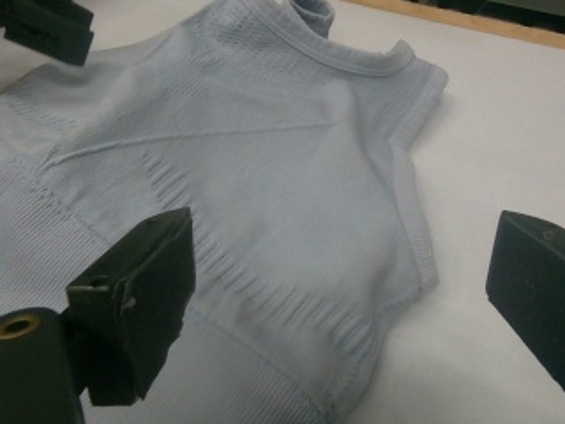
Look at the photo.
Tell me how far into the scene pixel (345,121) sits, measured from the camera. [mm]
260
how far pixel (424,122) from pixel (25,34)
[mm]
276
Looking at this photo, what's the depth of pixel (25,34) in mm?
257
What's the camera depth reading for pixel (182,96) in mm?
253
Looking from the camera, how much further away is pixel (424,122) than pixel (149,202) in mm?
56
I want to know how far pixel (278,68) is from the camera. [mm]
270
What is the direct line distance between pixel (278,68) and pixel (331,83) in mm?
39
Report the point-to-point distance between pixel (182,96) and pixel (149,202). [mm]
79
